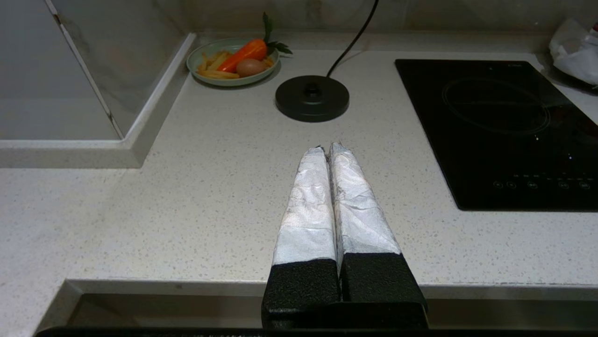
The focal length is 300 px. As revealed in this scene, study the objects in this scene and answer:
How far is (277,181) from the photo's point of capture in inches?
16.78

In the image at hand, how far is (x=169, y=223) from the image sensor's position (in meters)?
0.382

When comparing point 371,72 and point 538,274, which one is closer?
point 538,274

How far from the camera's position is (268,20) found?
2.166 feet

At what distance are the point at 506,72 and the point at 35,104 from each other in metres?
0.824

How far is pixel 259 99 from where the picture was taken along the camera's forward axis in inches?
22.54

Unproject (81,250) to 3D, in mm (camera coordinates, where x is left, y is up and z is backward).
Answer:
(256, -92, -355)

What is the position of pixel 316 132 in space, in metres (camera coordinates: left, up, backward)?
(-0.028, 0.065, -0.503)

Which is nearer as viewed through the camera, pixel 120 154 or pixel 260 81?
pixel 120 154

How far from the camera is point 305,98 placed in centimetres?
54.9

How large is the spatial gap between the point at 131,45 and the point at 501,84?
0.672 metres

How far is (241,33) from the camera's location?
0.712 metres

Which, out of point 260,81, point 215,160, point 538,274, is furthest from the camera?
point 260,81

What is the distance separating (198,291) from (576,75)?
788 mm

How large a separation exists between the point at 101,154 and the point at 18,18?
0.175 metres

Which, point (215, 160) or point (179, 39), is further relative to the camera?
point (179, 39)

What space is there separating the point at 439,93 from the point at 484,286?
0.375 meters

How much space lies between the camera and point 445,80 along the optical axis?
2.016 ft

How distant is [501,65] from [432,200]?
1.486 ft

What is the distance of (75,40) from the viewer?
33.6 cm

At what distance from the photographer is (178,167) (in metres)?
0.449

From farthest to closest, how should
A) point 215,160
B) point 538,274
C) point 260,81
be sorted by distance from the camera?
1. point 260,81
2. point 215,160
3. point 538,274

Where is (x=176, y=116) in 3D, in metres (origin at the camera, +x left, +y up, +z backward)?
(0.217, 0.098, -0.536)
